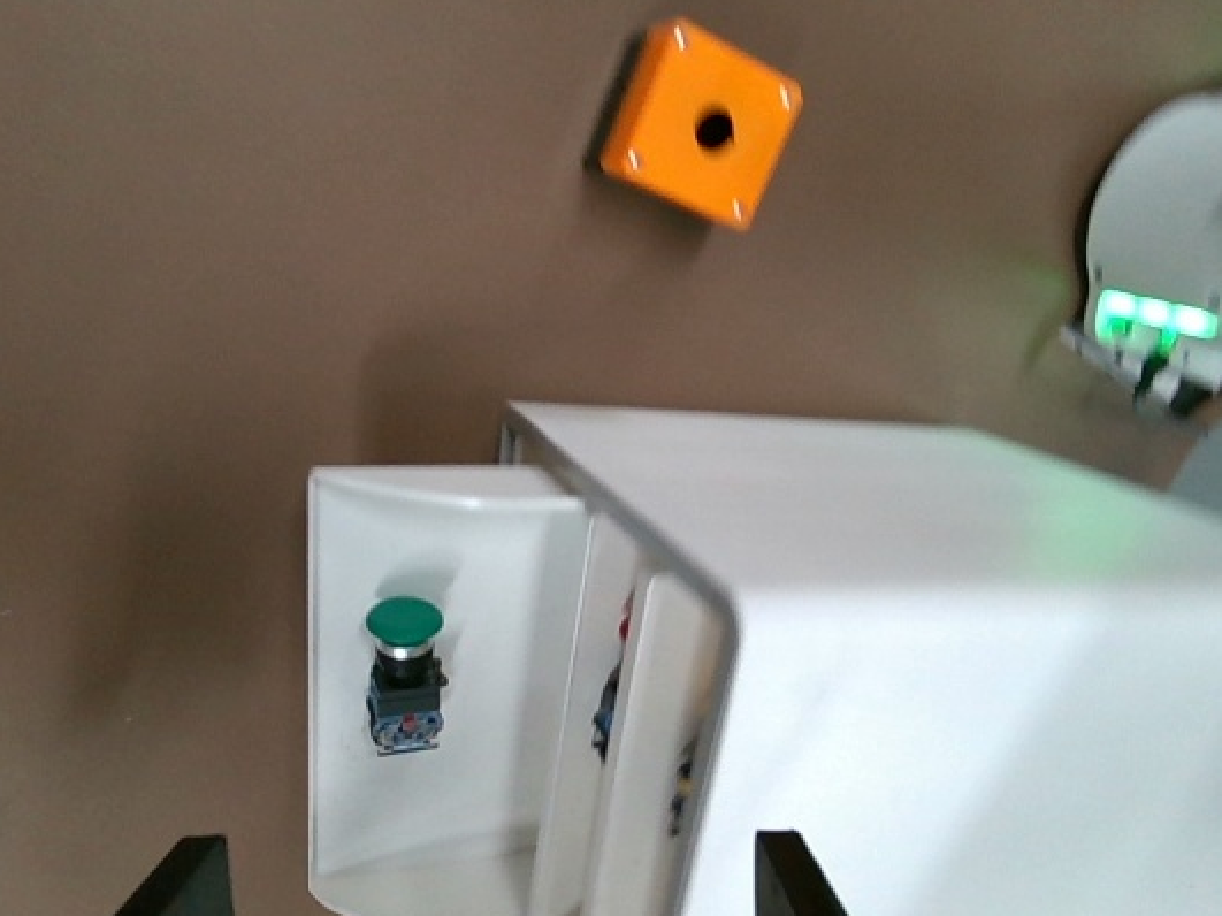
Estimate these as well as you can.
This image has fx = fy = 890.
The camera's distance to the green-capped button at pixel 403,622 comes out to 45.1 cm.
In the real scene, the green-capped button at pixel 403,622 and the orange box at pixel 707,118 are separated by 29.7 cm, point to point.
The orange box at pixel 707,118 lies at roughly 44.7 cm from the camera.
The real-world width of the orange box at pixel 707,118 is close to 8.5 cm.
